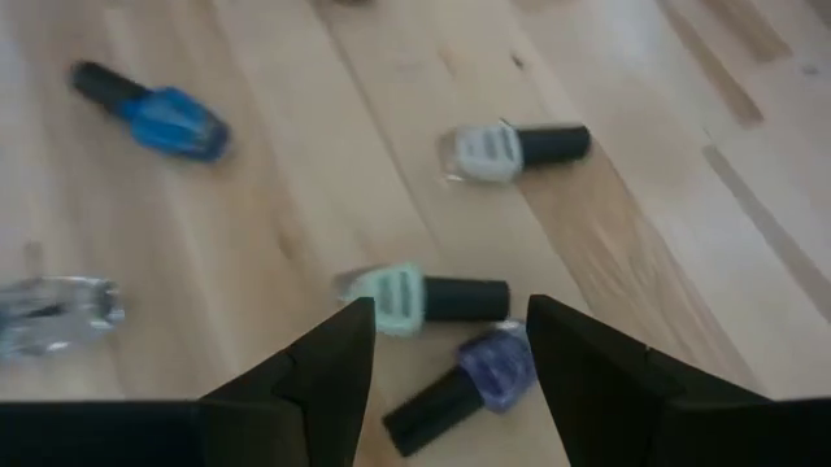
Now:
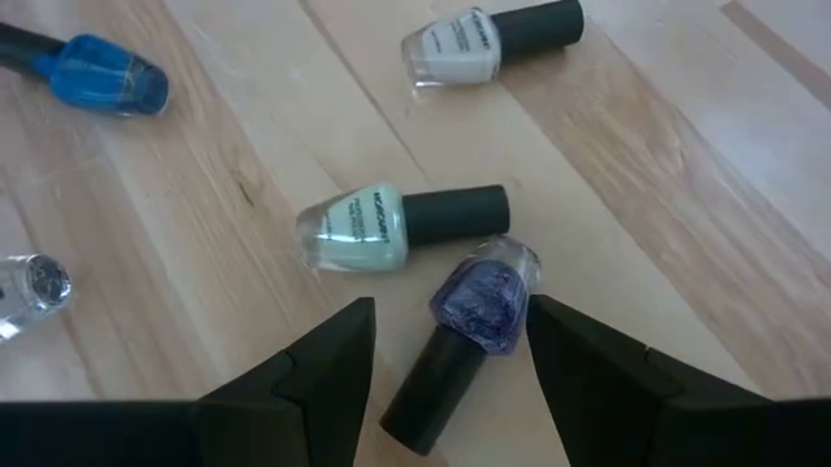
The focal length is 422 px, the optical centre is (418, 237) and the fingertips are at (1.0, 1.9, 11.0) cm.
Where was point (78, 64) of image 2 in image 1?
[159, 114]
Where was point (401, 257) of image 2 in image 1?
[417, 328]
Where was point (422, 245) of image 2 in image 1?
[435, 321]
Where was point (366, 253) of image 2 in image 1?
[388, 321]
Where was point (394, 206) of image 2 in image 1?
[416, 286]
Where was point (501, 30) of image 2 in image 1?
[524, 146]
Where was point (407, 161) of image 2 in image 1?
[429, 242]
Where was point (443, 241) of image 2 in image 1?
[453, 321]
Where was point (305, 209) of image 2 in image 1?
[338, 273]
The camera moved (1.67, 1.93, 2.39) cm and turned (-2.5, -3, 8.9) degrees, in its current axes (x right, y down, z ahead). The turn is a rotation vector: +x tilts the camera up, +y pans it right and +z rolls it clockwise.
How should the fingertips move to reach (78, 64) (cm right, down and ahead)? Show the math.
In image 1: (159, 114)
Lens distortion: small
Corrected for the turn = (159, 114) rotated by (2.5, 3, -8.9) degrees = (169, 137)
Shift in x = 169 − 78 = 91 px
Pixels from centre = 169 − 418 = -249 px
Depth = (focal length × move right − pixels from centre × move ahead) / shift = (422 × 1.67 − (-249) × 2.39) / 91 = (704.74 − (-595.11)) / 91 = 1299.85 / 91 = 14.3 cm
Right of the camera ≈ -11.7 cm
Down from the camera ≈ -6.0 cm
Offset = (right, down, depth) − fingertips = (-11.7, -6.0, 14.3) − (1.0, 1.9, 11.0) = (-12.7, -7.9, 3.3) cm
Between the fingers? no
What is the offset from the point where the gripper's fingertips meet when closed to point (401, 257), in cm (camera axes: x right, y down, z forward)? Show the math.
In image 1: (417, 328)
Lens distortion: small
Corrected for the turn = (417, 328) rotated by (2.5, 3, -8.9) degrees = (452, 306)
Shift in x = 452 − 401 = 51 px
Pixels from centre = 452 − 418 = 34 px
Depth = (focal length × move right − pixels from centre × move ahead) / shift = (422 × 1.67 − 34 × 2.39) / 51 = (704.74 − 81.26) / 51 = 623.48 / 51 = 12.2 cm
Right of the camera = (x − centre x) × depth / focal length = (401 − 418) × 12.2 / 422 = -0.5 cm
Down from the camera = (y − centre y) × depth / focal length = (257 − 237) × 12.2 / 422 = 0.6 cm
Offset = (right, down, depth) − fingertips = (-0.5, 0.6, 12.2) − (1.0, 1.9, 11.0) = (-1.5, -1.3, 1.2) cm
Between the fingers? no
